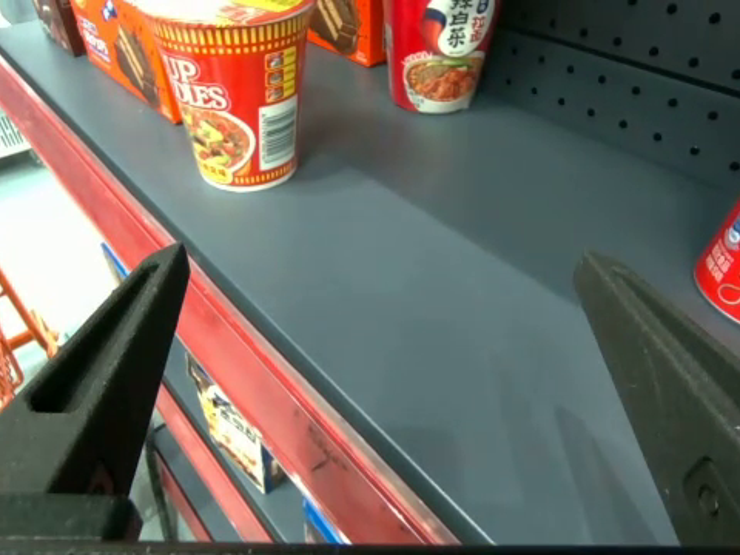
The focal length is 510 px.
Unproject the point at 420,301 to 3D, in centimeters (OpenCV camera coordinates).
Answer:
(2.4, 1.2, 24.5)

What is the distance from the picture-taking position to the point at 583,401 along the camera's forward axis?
215mm

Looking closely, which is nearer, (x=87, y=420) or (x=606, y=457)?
(x=87, y=420)

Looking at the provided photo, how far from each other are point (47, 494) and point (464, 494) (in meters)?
0.16

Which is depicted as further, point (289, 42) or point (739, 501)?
point (289, 42)

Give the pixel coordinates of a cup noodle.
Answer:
(233,93)

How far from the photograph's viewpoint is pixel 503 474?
0.19 m

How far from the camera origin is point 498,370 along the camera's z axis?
220 millimetres

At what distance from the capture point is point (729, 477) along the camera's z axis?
0.07 meters

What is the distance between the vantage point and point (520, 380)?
218mm

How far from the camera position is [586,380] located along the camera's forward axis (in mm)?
221

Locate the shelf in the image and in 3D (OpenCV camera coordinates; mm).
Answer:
[477,370], at (46, 40, 219)

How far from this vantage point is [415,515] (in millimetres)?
181

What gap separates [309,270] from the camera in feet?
0.83

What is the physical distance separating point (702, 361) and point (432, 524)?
12.1 centimetres

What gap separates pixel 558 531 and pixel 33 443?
0.570ft

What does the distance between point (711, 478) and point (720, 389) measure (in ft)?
0.05

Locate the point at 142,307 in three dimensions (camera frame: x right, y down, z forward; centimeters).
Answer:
(-4.3, 0.6, 9.4)
